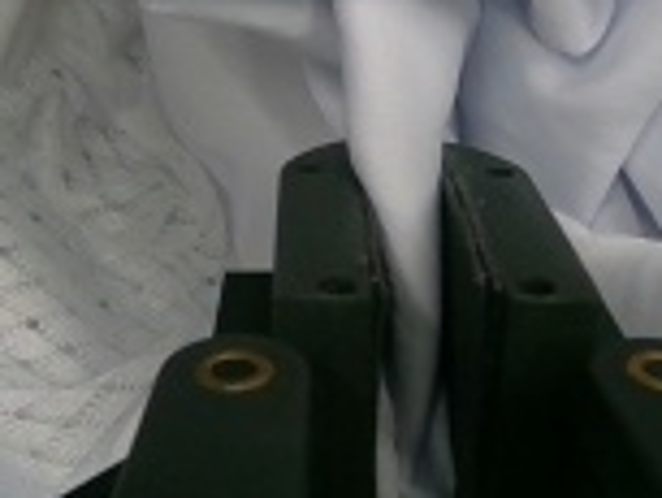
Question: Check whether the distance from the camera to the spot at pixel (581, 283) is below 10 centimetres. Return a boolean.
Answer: True

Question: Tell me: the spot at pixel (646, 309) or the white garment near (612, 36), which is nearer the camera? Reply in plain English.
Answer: Depth-wise, of the spot at pixel (646, 309) and the white garment near (612, 36), the nearer is the spot at pixel (646, 309).

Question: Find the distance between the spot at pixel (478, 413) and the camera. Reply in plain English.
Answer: The spot at pixel (478, 413) has a depth from the camera of 8.1 centimetres.

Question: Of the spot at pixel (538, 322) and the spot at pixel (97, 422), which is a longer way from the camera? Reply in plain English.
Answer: Checking the spot at pixel (538, 322) against the spot at pixel (97, 422), the farther from the camera turns out to be the spot at pixel (97, 422).

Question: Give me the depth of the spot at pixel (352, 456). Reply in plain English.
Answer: Looking through the camera, the spot at pixel (352, 456) is about 8.0 centimetres away.

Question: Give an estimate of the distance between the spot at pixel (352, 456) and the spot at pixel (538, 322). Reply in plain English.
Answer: A straight line from the spot at pixel (352, 456) to the spot at pixel (538, 322) would be 1.9 centimetres long.

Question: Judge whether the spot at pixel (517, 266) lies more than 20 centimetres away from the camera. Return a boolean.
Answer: False

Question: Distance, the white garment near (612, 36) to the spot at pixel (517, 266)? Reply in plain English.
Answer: The spot at pixel (517, 266) lies at a distance from the white garment near (612, 36) of about 5.9 centimetres.

